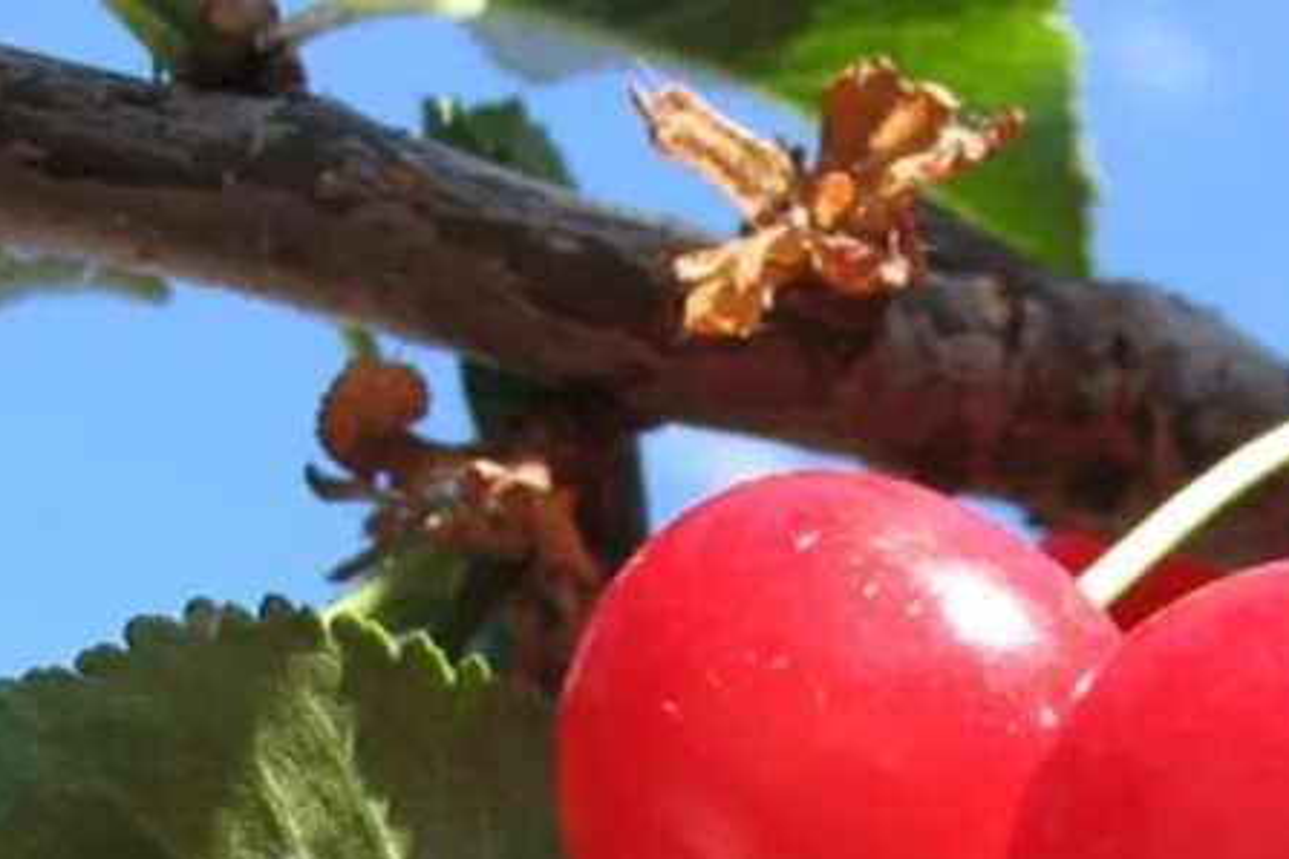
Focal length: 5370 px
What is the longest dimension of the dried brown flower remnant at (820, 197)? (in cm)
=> 1.3 centimetres
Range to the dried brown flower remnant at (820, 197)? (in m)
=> 0.186 metres
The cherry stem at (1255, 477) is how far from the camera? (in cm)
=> 16.4 centimetres
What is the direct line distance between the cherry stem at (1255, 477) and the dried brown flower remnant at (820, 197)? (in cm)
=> 2.8 centimetres
